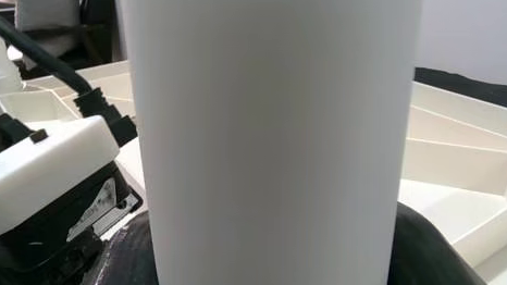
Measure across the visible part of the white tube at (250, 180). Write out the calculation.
Real size ≈ 3.4 cm
Opposite edges: (146, 180), (398, 180)
Size in the image = 398 - 146 = 252 px
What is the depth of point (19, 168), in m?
0.12
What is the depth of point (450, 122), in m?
0.34
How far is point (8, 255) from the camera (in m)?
0.12
